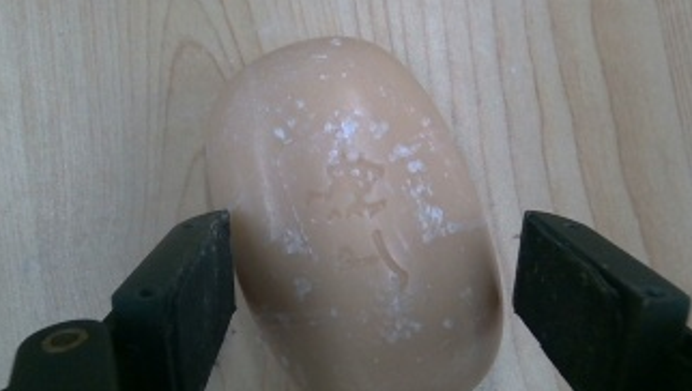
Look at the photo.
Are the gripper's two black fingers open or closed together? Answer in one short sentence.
The two black fingers are open, with a gap between them.
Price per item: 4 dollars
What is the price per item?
4 dollars
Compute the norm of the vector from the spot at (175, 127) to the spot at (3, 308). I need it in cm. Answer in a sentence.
The segment joining the spot at (175, 127) and the spot at (3, 308) has a length of 6.4 cm.
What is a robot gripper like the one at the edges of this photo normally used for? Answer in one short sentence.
It is normally used for grasping and moving objects.
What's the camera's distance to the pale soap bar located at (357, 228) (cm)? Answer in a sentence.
From the viewpoint of this photo, the pale soap bar located at (357, 228) is 9.7 cm away.
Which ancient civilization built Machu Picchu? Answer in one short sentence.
Machu Picchu was built by the Inca in the 15th century.
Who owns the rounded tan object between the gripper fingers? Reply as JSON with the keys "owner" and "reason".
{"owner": null, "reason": "The photo doesn't show who owns it, so I can't tell."}
